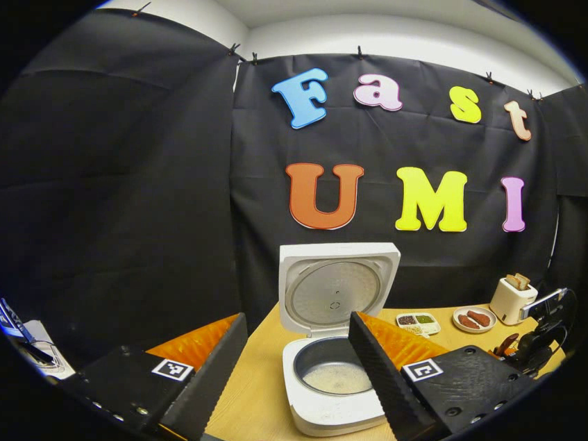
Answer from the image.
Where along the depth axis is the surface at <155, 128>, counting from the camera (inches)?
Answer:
22.1 inches
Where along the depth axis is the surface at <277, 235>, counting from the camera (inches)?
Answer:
35.6 inches
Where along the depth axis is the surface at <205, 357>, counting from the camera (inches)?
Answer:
3.4 inches
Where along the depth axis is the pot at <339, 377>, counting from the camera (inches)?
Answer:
14.0 inches
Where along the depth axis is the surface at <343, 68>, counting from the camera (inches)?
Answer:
30.6 inches
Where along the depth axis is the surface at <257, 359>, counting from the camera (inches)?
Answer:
17.9 inches
